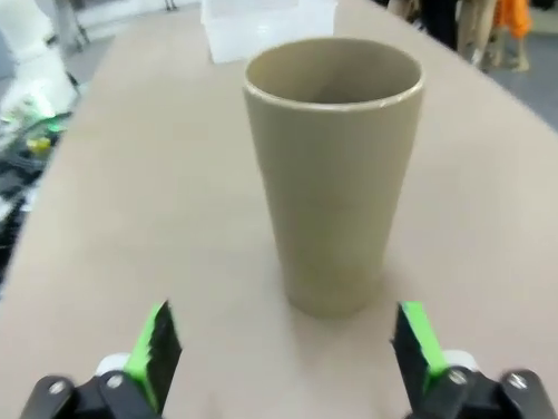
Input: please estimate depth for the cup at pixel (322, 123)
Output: It's about 16 centimetres away.
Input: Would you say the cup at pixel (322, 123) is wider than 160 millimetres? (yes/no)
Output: No
